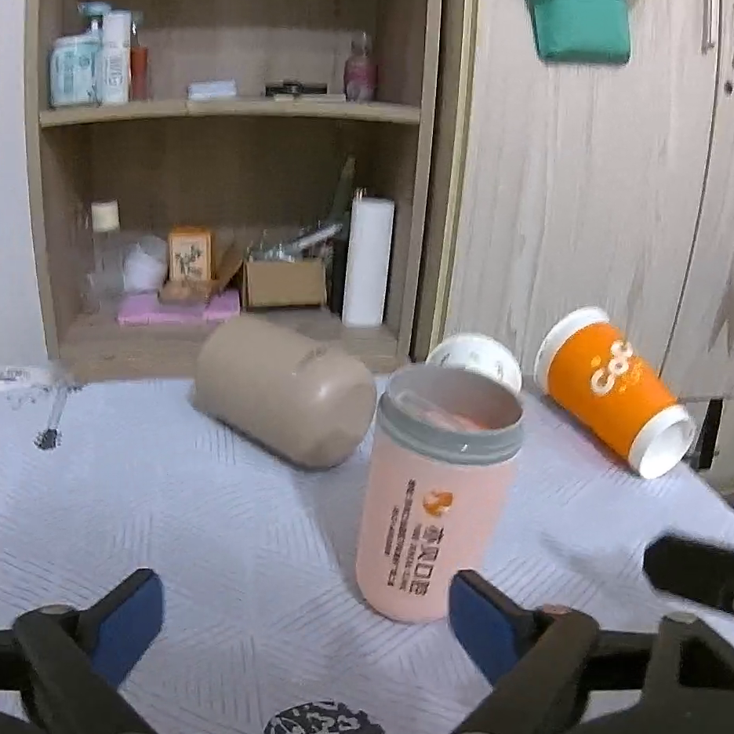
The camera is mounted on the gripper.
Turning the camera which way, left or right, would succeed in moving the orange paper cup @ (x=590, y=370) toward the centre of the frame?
right

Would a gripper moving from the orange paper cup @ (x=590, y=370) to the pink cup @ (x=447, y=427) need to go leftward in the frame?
yes

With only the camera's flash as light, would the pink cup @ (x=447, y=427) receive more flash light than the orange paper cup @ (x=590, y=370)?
yes

